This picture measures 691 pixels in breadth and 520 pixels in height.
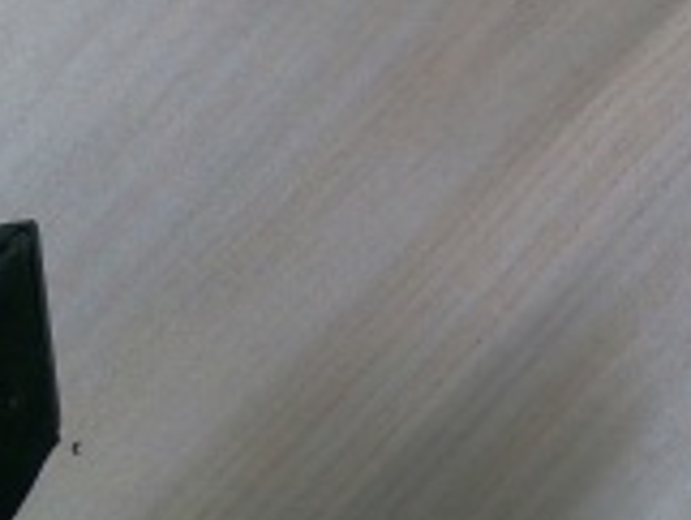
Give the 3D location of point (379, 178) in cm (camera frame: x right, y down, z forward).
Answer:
(0.6, -1.3, 14.5)

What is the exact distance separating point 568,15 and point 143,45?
0.07 m

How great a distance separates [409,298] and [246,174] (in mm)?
32

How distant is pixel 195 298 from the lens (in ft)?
0.47

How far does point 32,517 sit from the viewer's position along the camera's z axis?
13.9cm

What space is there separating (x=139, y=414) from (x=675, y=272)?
0.08 metres

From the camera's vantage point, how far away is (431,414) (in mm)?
141

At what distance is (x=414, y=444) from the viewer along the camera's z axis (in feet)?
0.46

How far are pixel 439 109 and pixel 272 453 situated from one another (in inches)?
2.30

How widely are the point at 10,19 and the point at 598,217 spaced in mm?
97

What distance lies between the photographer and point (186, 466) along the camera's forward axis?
0.14 m

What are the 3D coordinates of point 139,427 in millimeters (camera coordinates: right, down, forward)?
(-30, 24, 141)

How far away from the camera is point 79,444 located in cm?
14.0

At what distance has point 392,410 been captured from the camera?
141 millimetres

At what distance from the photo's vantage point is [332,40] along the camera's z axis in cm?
14.8

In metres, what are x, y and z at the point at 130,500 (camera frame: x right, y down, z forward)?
(-0.031, 0.034, 0.140)

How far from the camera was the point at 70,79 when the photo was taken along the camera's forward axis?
0.15 meters

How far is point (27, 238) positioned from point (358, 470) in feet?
0.23
